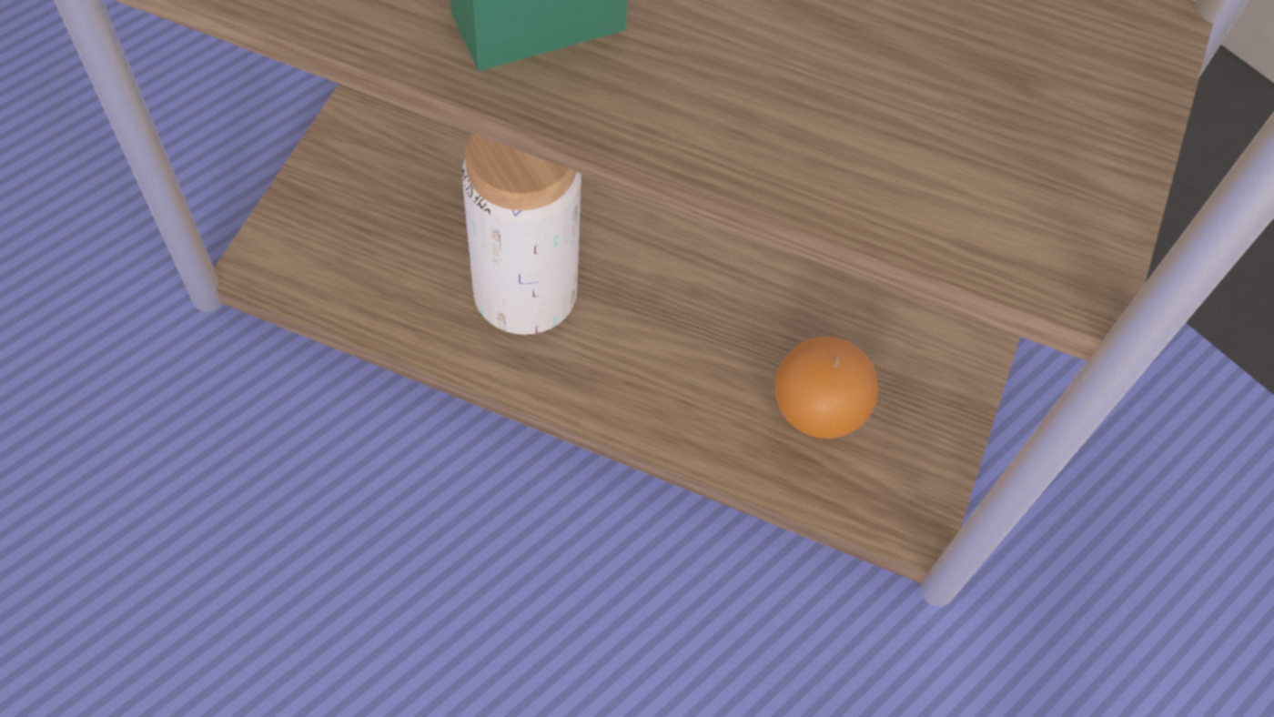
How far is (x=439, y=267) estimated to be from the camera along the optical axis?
0.85 meters

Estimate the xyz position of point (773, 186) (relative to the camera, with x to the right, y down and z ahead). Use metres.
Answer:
(0.057, -0.071, 0.556)

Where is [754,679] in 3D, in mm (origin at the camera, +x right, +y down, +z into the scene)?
(67, 181, 756)

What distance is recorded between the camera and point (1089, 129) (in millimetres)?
580

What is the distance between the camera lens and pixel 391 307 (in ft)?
2.75

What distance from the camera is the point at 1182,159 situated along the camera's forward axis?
2.14 m

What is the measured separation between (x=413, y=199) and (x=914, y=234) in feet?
1.39

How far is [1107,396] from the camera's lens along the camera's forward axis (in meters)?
0.54

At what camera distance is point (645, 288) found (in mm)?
854

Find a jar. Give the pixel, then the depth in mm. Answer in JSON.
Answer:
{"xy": [520, 236], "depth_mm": 730}

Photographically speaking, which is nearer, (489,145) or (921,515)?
(489,145)

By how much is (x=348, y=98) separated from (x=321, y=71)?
0.34 metres

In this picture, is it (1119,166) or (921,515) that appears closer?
(1119,166)

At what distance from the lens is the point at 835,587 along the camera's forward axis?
0.78 meters

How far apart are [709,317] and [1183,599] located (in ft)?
1.08

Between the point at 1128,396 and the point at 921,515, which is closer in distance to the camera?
the point at 921,515

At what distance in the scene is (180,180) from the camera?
893 mm

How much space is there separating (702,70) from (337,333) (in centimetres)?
34.2
